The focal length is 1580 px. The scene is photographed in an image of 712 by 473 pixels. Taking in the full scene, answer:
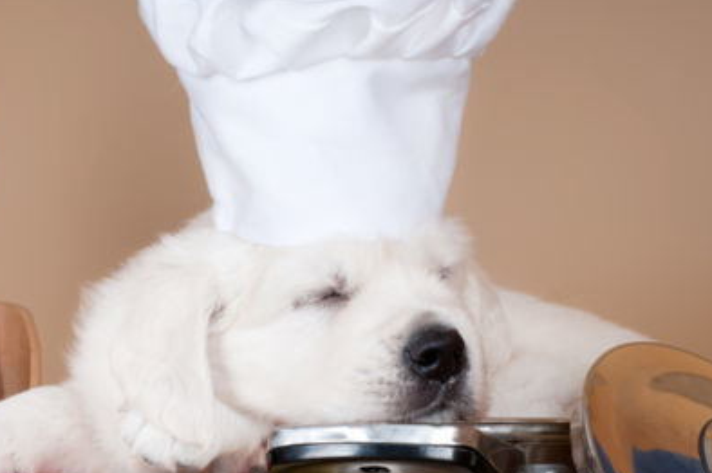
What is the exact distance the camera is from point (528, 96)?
3.56m

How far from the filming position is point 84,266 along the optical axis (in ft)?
11.3

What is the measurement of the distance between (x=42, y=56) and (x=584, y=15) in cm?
121

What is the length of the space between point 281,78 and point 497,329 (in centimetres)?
51

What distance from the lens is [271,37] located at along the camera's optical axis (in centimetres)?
218

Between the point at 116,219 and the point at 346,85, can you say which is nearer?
the point at 346,85

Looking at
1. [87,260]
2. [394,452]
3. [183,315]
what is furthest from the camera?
[87,260]

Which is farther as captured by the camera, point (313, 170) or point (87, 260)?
point (87, 260)

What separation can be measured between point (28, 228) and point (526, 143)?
44.0 inches

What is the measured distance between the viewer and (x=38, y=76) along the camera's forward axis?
3484mm

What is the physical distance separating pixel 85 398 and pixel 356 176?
0.52 m

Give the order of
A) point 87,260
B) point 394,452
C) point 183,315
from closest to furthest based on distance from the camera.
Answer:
point 394,452, point 183,315, point 87,260

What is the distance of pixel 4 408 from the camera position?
2339 millimetres

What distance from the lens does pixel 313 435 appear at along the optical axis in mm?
1840

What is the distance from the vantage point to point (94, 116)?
11.4ft

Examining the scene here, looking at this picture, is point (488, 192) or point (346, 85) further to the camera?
point (488, 192)

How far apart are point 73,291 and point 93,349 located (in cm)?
114

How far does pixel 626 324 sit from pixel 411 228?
3.82 feet

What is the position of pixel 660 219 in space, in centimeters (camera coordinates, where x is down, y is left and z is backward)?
(-4, -66, -347)

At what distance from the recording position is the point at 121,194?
137 inches

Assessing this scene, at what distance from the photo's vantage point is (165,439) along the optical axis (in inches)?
84.1

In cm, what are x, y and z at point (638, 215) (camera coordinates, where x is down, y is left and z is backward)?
(-4, -61, -347)

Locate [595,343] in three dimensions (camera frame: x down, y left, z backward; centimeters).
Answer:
(16, -36, -237)
